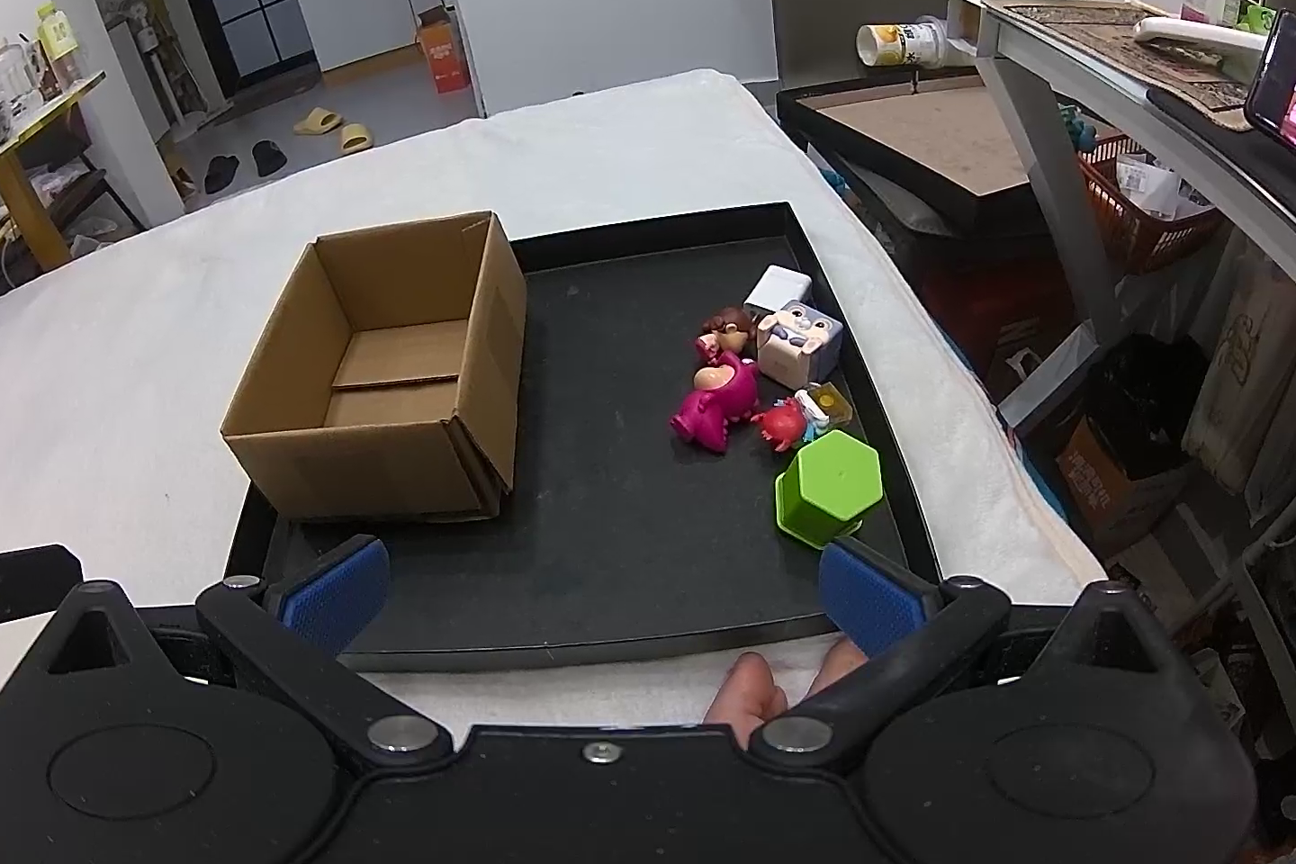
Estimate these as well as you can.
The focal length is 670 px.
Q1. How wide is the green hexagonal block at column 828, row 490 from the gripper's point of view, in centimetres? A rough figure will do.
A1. 6

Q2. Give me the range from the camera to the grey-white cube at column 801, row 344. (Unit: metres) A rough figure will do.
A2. 0.40

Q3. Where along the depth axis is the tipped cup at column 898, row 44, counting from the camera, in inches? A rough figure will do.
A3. 31

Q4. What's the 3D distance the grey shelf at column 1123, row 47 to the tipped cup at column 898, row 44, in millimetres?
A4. 558

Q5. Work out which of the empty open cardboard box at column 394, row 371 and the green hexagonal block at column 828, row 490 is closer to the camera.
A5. green hexagonal block

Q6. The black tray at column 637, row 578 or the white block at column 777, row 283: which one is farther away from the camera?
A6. white block

